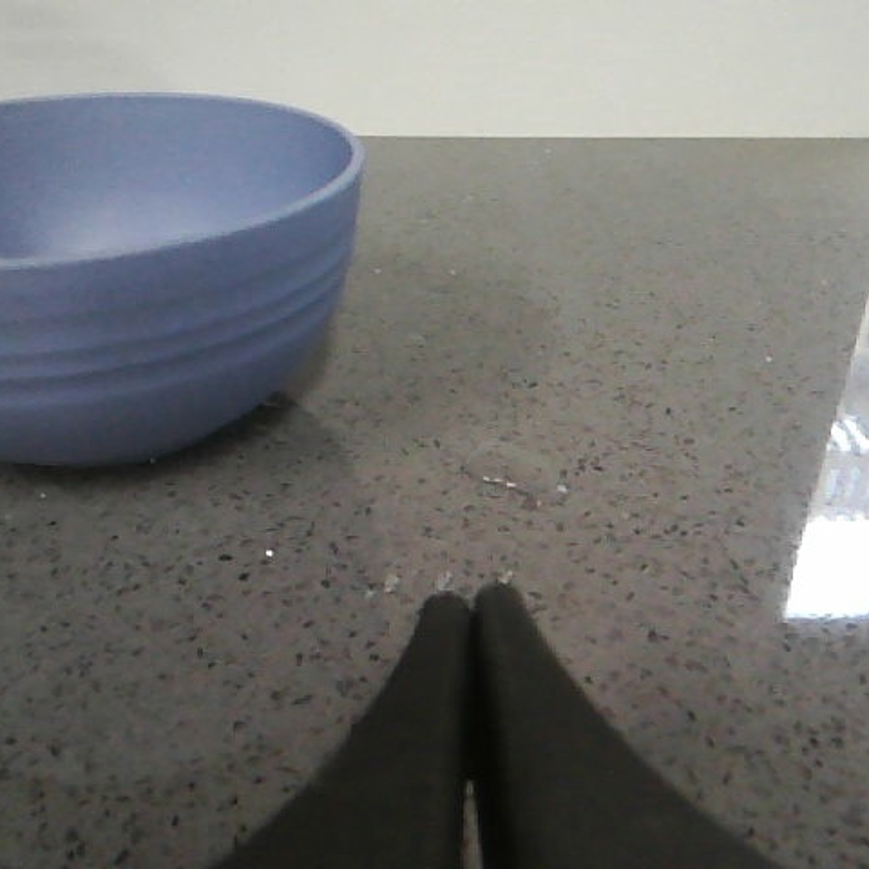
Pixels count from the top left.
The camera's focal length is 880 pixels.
For alignment with the lighter blue ribbed bowl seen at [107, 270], the direction of travel is left.
The z-distance from the camera to the lighter blue ribbed bowl is 17.4 cm.
To point right at the lighter blue ribbed bowl, the image-frame shift for the gripper is up.
